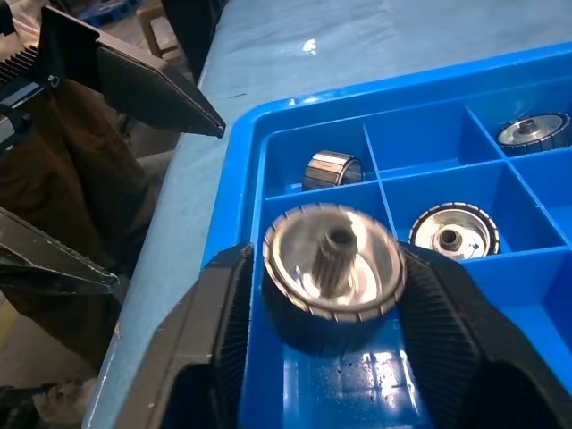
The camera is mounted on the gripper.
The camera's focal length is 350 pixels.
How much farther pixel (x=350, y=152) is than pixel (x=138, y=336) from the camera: 29 millimeters.
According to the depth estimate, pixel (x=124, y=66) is 123 millimeters from the camera.
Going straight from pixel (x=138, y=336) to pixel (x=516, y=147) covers 218 millimeters.
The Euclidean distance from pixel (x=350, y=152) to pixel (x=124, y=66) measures 130 millimeters.
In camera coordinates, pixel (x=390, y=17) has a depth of 413 millimeters.
